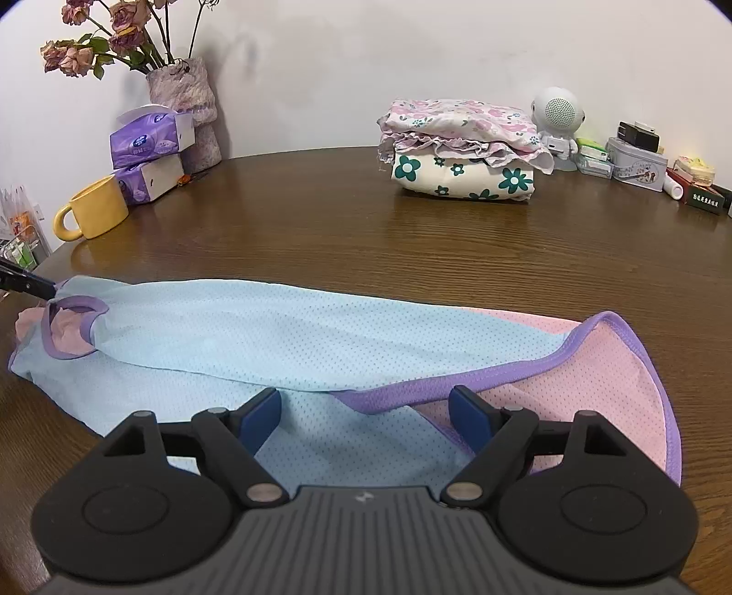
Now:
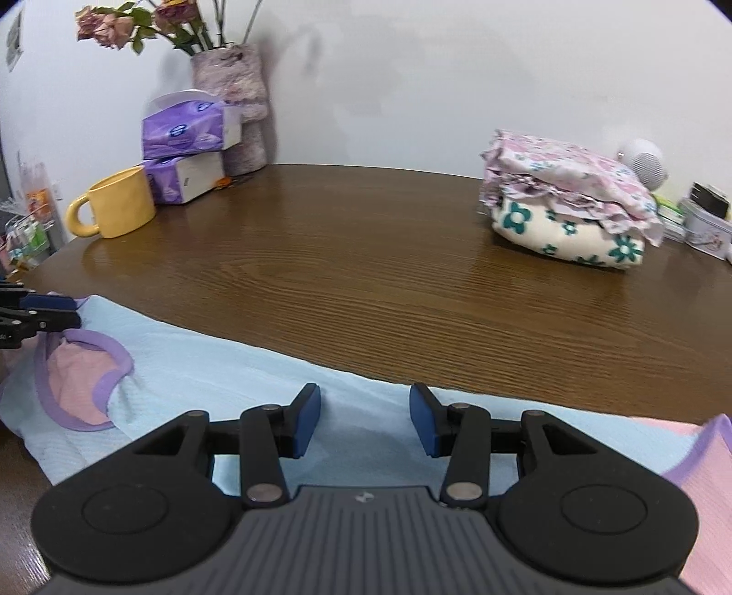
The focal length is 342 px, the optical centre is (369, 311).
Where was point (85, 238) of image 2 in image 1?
[71, 241]
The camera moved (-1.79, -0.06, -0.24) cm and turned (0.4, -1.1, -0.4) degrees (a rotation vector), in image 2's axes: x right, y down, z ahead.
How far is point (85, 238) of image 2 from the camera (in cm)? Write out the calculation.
Match in image 1: (71, 241)
Lens distortion: too large to triangulate
Depth ~ 41.1 cm
